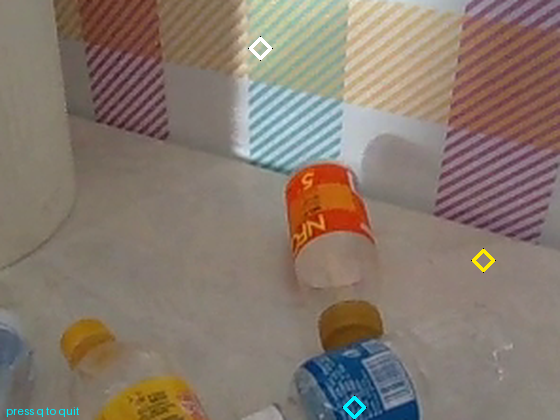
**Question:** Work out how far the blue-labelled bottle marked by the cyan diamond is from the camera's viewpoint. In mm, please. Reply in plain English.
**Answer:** The camera is separated from the blue-labelled bottle marked by the cyan diamond by 378 millimetres.

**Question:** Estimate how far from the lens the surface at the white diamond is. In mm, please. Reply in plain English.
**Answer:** The surface at the white diamond is at a depth of 620 millimetres.

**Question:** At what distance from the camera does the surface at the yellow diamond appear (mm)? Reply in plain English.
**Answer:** Relative to the camera, the surface at the yellow diamond sits at a depth of 563 millimetres.

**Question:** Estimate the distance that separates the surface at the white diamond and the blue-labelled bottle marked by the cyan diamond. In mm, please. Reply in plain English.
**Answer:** The surface at the white diamond and the blue-labelled bottle marked by the cyan diamond sit about 341 millimetres from each other.

